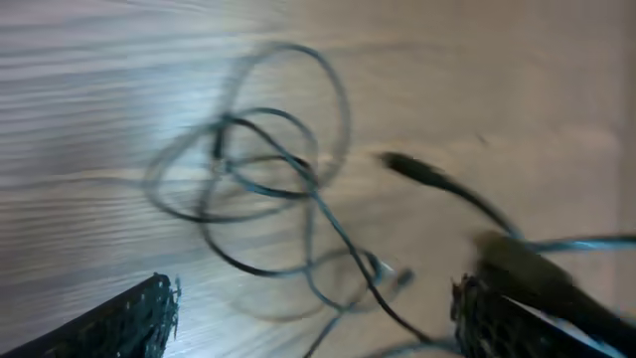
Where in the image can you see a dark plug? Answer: 407,166
